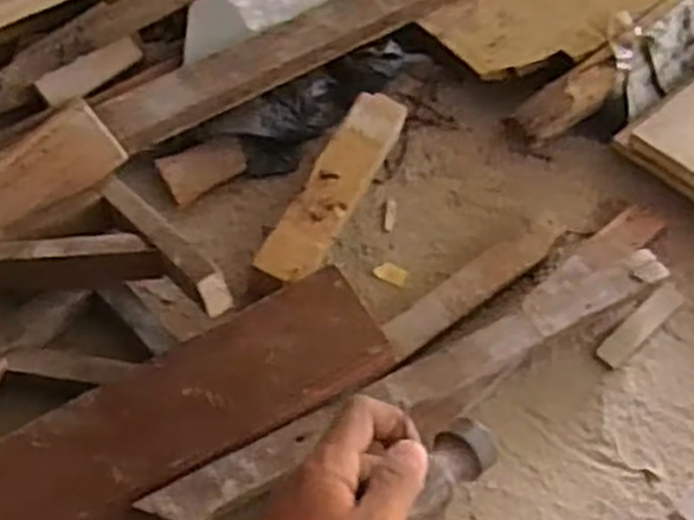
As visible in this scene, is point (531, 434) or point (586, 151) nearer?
point (531, 434)

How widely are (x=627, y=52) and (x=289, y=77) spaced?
0.283 m

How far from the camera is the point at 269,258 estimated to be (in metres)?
0.646

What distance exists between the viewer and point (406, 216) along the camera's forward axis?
2.384 ft

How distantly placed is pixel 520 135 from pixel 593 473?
29.5 cm

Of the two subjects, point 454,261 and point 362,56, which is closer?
point 454,261

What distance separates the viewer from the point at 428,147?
0.763m

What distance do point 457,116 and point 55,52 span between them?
0.345 meters

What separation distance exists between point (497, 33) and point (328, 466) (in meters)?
0.527

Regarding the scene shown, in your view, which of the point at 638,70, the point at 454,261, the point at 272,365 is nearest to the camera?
the point at 272,365

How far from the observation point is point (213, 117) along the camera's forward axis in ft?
2.392

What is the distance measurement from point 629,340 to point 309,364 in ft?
0.822

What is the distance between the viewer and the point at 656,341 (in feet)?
2.204

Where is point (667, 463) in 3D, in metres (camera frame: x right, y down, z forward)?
(0.230, 0.147, 0.628)

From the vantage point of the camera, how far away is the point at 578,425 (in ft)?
2.085

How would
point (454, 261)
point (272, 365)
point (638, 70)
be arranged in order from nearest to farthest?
point (272, 365)
point (454, 261)
point (638, 70)

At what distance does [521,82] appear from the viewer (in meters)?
0.790

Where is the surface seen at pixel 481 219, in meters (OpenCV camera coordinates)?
(0.110, -0.032, 0.725)

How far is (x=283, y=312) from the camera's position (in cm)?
60.6

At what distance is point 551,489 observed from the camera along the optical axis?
609mm

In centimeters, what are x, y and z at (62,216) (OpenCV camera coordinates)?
(-22.3, -3.4, 66.6)

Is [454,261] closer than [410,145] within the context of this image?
Yes

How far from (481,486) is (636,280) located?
0.633 ft
